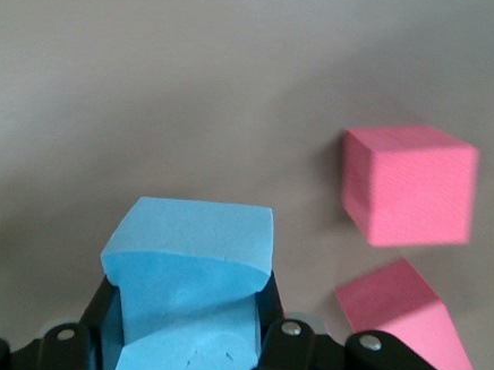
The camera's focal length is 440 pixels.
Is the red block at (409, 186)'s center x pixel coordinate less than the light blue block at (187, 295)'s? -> no
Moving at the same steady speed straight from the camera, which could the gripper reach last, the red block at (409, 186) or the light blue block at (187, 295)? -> the red block
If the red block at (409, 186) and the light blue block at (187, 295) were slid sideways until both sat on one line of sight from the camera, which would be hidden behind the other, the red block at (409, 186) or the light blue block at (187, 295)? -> the red block
